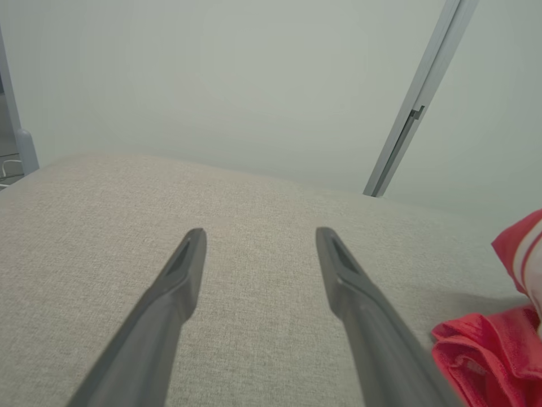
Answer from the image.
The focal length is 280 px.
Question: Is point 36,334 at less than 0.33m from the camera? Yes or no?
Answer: yes

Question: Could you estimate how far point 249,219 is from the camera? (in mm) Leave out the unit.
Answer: 336

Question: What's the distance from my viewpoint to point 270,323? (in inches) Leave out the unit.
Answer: 8.6

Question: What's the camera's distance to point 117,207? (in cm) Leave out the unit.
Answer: 31.3

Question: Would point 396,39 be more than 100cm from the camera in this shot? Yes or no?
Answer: no

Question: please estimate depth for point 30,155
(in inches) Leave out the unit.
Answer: 29.9

